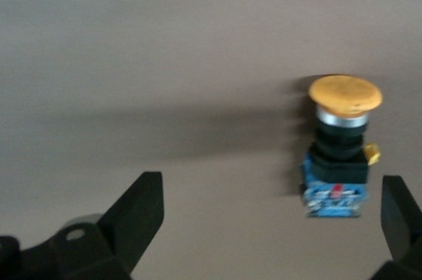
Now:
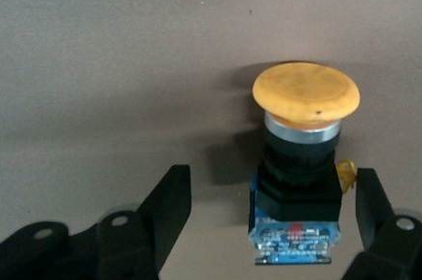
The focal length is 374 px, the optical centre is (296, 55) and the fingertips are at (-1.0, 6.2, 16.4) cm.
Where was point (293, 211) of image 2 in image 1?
[335, 176]
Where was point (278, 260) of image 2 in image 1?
[324, 213]
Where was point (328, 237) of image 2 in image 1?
[359, 196]
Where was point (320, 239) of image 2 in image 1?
[354, 197]
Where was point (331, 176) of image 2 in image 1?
[360, 152]
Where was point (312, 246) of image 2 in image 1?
[348, 203]
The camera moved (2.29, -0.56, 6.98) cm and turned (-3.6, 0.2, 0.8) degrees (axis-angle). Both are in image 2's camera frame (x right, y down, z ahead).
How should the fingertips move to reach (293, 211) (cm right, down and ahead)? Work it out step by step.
Match in image 1: (335, 176)
Lens distortion: small
Corrected for the turn = (335, 176) rotated by (3.6, -0.2, -0.8) degrees = (334, 150)
Shift in y = 150 − 211 = -61 px
Pixels from centre = 150 − 55 = 95 px
Depth = (focal length × move down − pixels from centre × move ahead) ÷ shift = (374 × (-0.56) − 95 × 6.98) ÷ (-61) = (-209.44 − 663.1) ÷ (-61) = -872.54 ÷ (-61) = 14.3 cm
Right of the camera = (x − centre x) × depth ÷ focal length = (293 − 296) × 14.3 ÷ 374 = -0.1 cm
Down from the camera = (y − centre y) × depth ÷ focal length = (211 − 55) × 14.3 ÷ 374 = 6.0 cm
From the fingertips = (right, down, depth) − fingertips = (-0.1, 6.0, 14.3) − (-1.0, 6.2, 16.4) = (0.9, -0.2, -2.1) cm
Between the fingers? yes
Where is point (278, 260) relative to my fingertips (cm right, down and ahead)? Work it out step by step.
Match in image 1: (324, 213)
Lens distortion: small
Corrected for the turn = (324, 213) rotated by (3.6, -0.2, -0.8) degrees = (324, 186)
Shift in y = 186 − 260 = -74 px
Pixels from centre = 186 − 55 = 131 px
Depth = (focal length × move down − pixels from centre × move ahead) ÷ shift = (374 × (-0.56) − 131 × 6.98) ÷ (-74) = (-209.44 − 914.38) ÷ (-74) = -1123.82 ÷ (-74) = 15.2 cm
Right of the camera = (x − centre x) × depth ÷ focal length = (278 − 296) × 15.2 ÷ 374 = -0.7 cm
Down from the camera = (y − centre y) × depth ÷ focal length = (260 − 55) × 15.2 ÷ 374 = 8.3 cm
From the fingertips = (right, down, depth) − fingertips = (-0.7, 8.3, 15.2) − (-1.0, 6.2, 16.4) = (0.3, 2.1, -1.2) cm
Between the fingers? no
